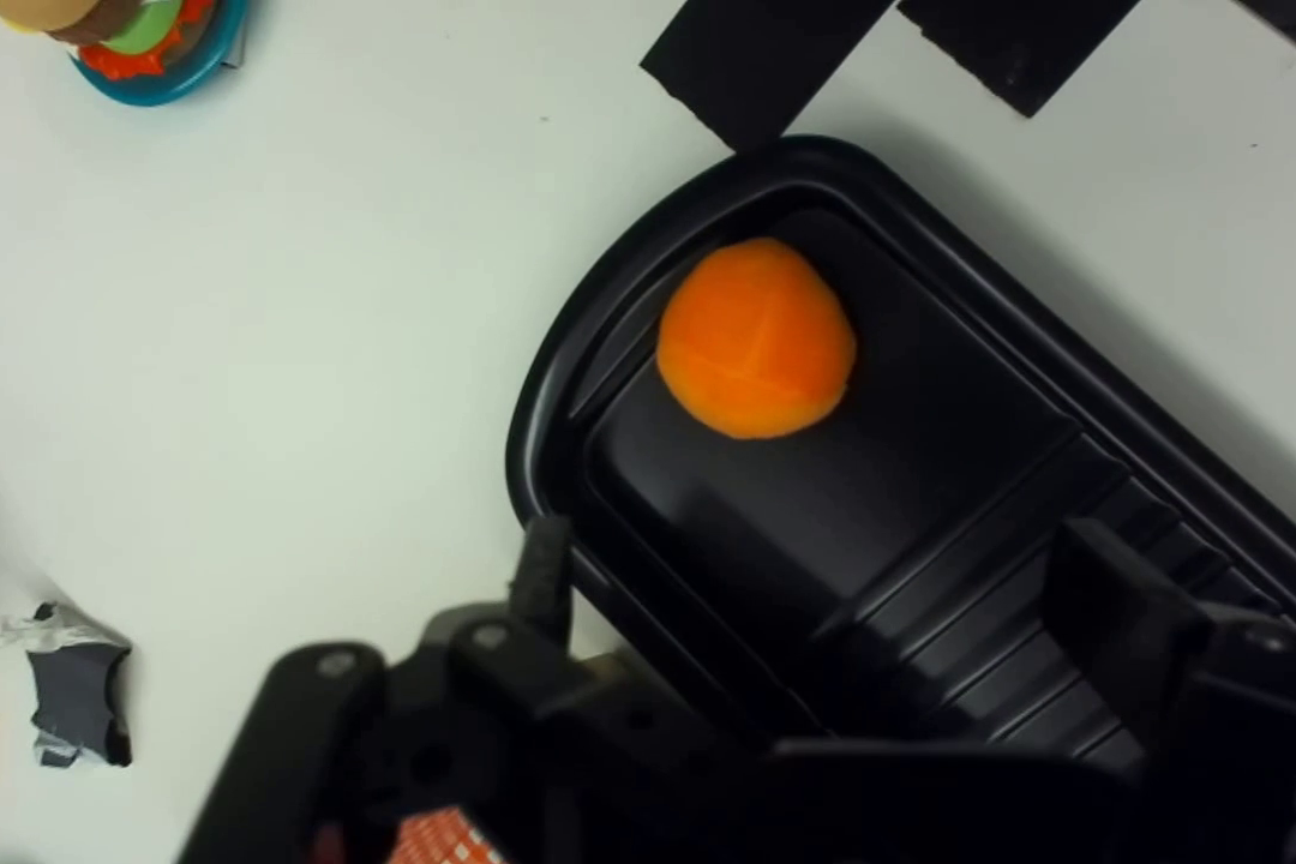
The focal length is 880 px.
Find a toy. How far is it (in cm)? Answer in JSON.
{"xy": [759, 341], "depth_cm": 24.2}
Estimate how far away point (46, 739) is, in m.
0.40
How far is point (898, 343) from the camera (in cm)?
27.0
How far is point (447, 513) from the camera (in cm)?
32.8
